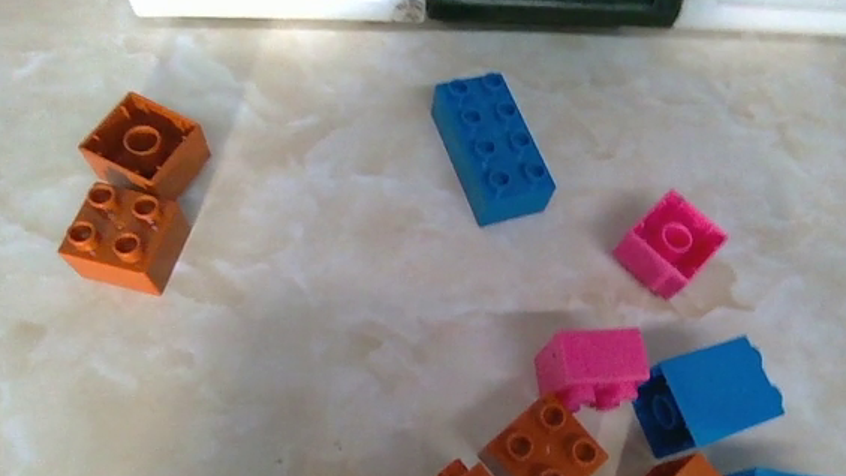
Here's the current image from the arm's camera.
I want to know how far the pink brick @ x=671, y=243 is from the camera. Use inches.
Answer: 9.8in
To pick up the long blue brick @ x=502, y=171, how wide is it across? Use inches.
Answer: 1.4in
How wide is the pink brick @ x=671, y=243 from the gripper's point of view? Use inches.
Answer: 1.5in
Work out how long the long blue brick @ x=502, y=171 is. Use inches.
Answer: 2.5in
